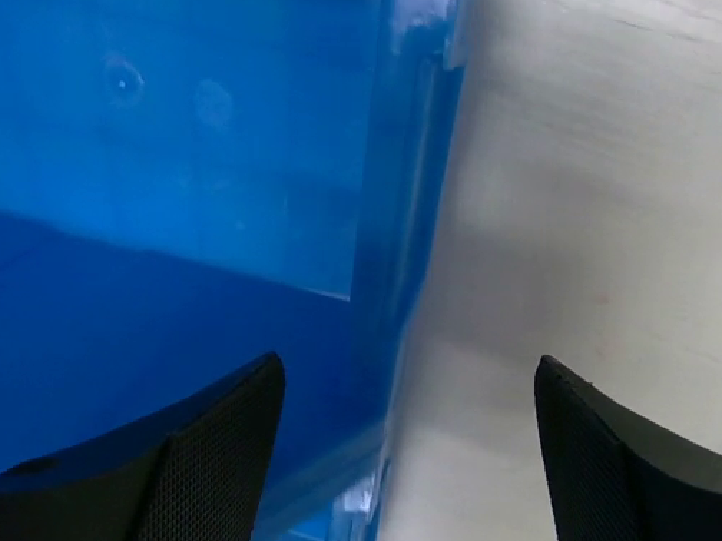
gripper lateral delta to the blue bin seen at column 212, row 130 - Left: 2.6 inches.
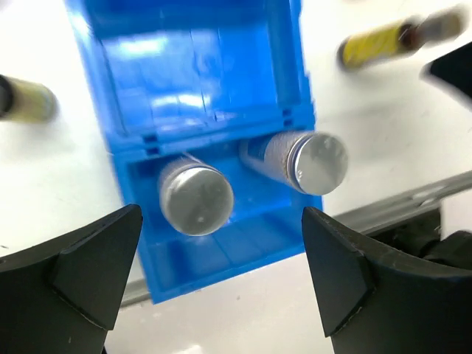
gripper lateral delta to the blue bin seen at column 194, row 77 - Left: 1.6 inches.
